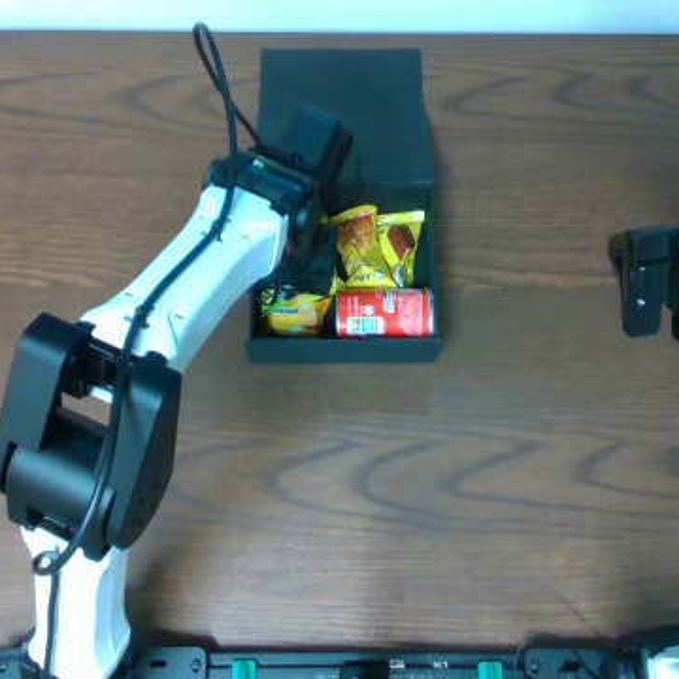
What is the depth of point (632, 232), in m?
0.486
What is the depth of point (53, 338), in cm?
48.4
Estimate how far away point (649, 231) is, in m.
0.483
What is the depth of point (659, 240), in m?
0.483
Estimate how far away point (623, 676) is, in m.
0.694
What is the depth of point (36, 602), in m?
0.605
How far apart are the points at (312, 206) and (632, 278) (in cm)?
25.1
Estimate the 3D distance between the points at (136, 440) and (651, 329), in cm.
30.7
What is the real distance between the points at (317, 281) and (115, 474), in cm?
36.5
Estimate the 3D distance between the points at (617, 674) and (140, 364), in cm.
47.5
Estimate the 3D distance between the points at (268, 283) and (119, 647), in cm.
34.4
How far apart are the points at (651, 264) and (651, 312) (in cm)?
3.3
